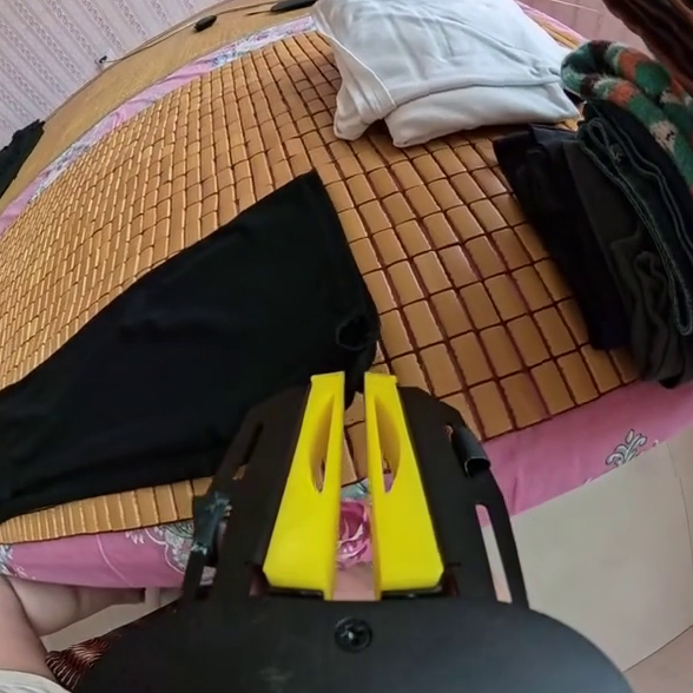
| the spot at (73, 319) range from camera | 363 millimeters. |
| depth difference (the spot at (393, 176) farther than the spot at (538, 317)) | 78 millimeters. |
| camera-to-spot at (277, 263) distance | 295 millimeters. |
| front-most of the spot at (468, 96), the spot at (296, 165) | The spot at (468, 96). |
